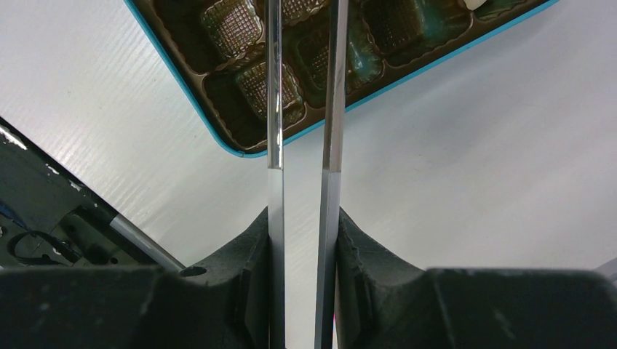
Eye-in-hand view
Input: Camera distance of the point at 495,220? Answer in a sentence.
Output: The distance from the camera to the point at 495,220 is 234 mm.
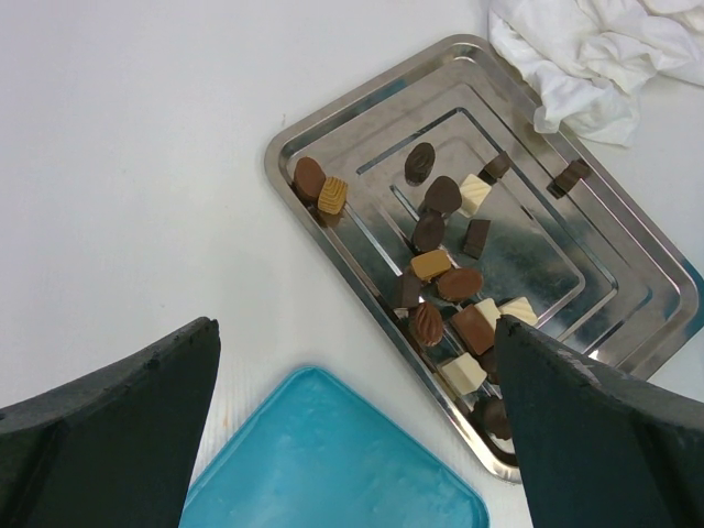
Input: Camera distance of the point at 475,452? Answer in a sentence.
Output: The distance from the camera to the point at 475,452 is 355 mm.
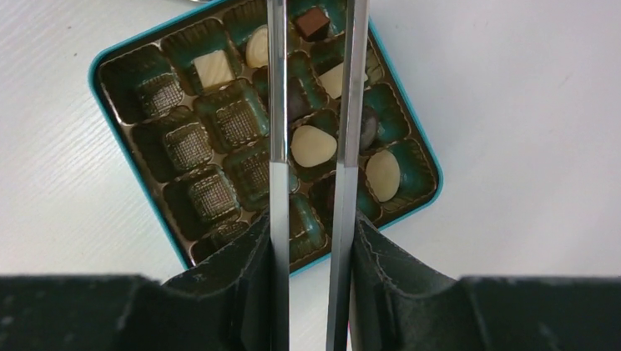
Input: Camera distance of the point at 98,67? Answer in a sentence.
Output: The distance from the camera to the point at 98,67 is 224 mm.
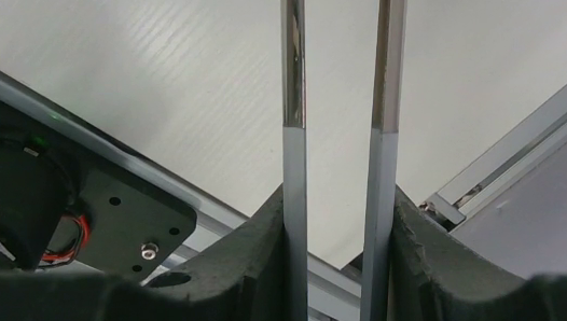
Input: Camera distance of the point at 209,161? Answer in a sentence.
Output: The distance from the camera to the point at 209,161 is 287 mm.
